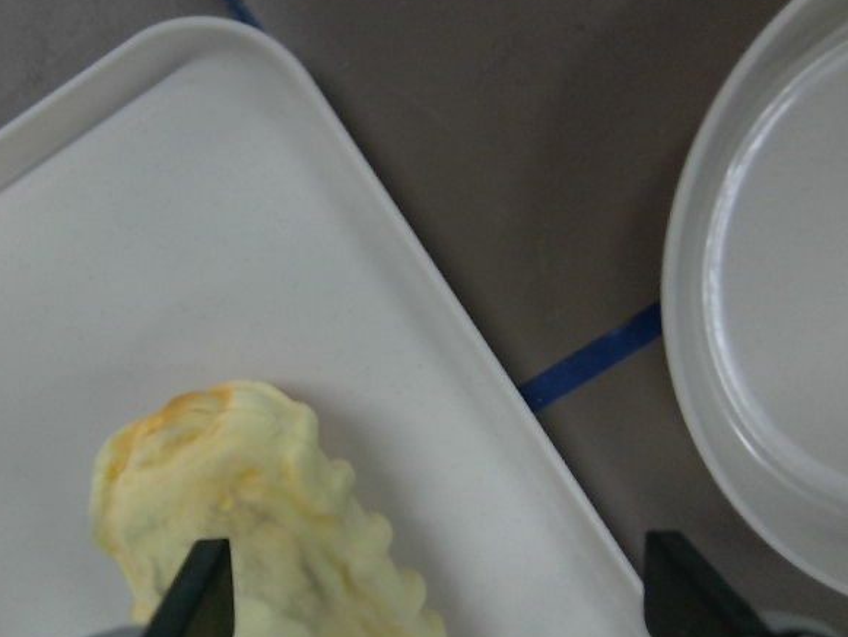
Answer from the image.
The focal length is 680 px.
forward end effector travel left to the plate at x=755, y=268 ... 5.0 centimeters
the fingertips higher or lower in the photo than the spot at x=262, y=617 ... higher
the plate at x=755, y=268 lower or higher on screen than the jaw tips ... higher
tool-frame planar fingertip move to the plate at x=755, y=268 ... 9.9 centimeters to the right, then 6.4 centimeters up
